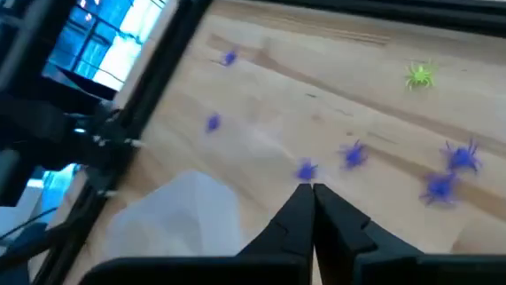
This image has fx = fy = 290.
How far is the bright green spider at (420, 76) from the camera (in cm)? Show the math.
True size ≈ 2.3 cm
Edges: (407, 76), (432, 76)
Apparent size = 432 - 407 = 25 px
Distance from the camera = focal length * true size / apparent size = 290 * 2.3 / 25 = 26.7 cm
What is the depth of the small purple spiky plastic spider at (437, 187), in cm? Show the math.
True size ≈ 2.2 cm
Edges: (437, 174), (438, 200)
Apparent size = sqrt((438 - 437)^2 + (200 - 174)^2) = 26 px
Distance from the camera = focal length * true size / apparent size = 290 * 2.2 / 26 = 24.5 cm
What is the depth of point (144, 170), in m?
0.498
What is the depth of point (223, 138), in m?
0.408
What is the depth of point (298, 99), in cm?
35.3
